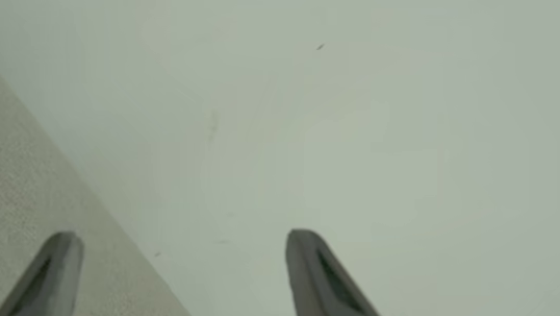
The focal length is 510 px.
Can you tell how far pixel (268, 128) is from the camera? In inches, please. Answer in a sentence. Answer: I'd say 27.5 inches.
Can you tell how far pixel (539, 101) is from the camera? In inches, please. Answer in a sentence. Answer: I'd say 30.0 inches.
Can you tell how far pixel (277, 293) is from the camera? In inches, please. Answer in a sentence. Answer: I'd say 31.8 inches.
Can you tell how far pixel (55, 153) is from the camera? In inches, please. Answer in a sentence. Answer: I'd say 15.0 inches.
